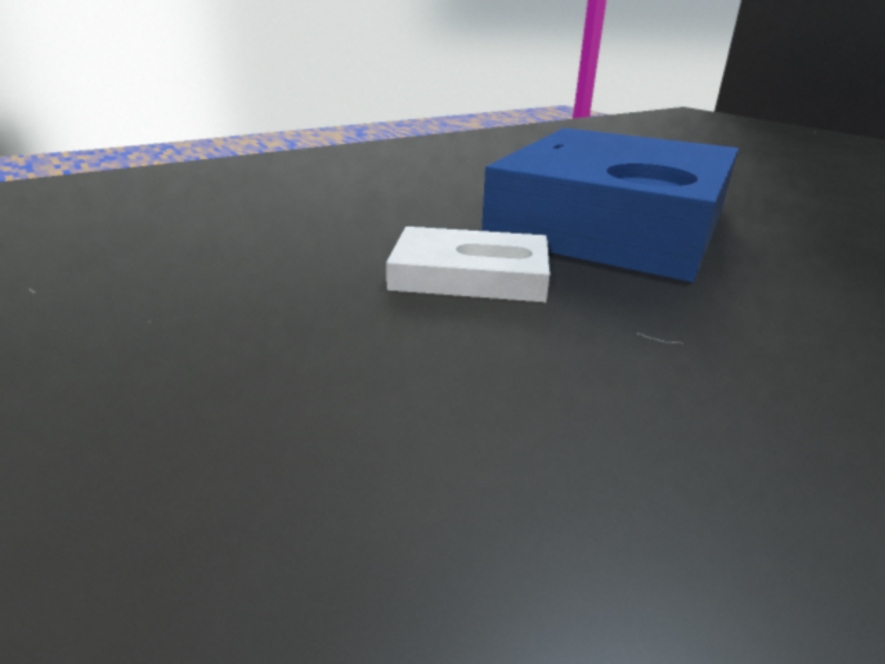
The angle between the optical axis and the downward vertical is 60 deg.
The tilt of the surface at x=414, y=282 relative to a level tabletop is 90 deg.
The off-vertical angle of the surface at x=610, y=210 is 0 deg.
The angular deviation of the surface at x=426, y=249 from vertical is 90 deg.
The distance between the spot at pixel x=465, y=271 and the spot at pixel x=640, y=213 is 9 cm.
